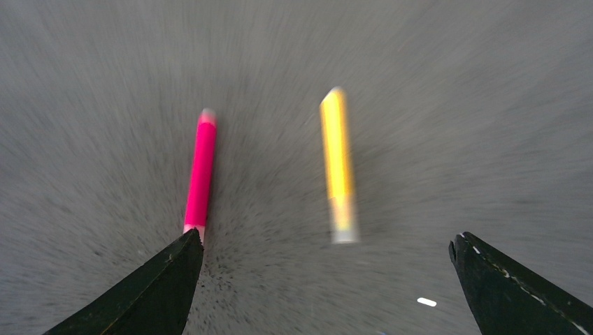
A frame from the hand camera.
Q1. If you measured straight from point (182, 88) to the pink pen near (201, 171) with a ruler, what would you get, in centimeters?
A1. 9.7 centimeters.

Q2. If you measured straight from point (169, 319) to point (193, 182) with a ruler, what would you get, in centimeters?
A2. 11.9 centimeters.

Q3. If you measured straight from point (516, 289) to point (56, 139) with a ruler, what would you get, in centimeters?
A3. 31.8 centimeters.

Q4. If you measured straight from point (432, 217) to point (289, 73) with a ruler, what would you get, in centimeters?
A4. 18.4 centimeters.

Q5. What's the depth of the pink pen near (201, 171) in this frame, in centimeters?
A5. 17.7 centimeters.

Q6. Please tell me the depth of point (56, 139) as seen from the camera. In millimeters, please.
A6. 193 millimeters.

